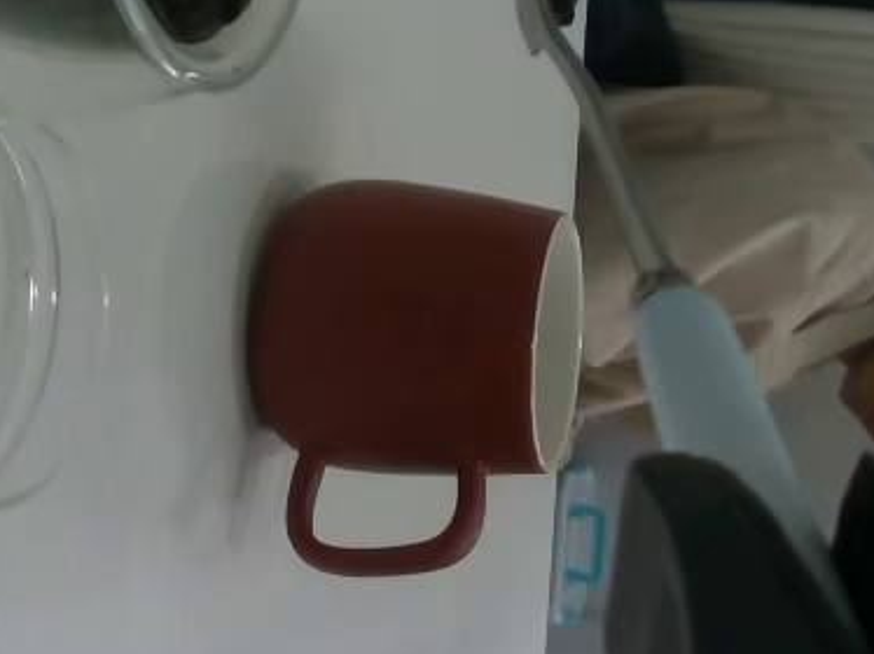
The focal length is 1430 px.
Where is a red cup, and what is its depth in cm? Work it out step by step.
Location: (412, 309)
Endpoints: (414, 185), (414, 573)
Span in pixels = 573 - 185 = 388 px
Actual span ≈ 11.4 cm
Depth = focal length * actual span / span in pixels = 1430 * 11.4 / 388 = 42.0 cm
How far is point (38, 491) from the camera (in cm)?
32.9
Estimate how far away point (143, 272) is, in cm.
37.0
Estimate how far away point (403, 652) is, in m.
0.63
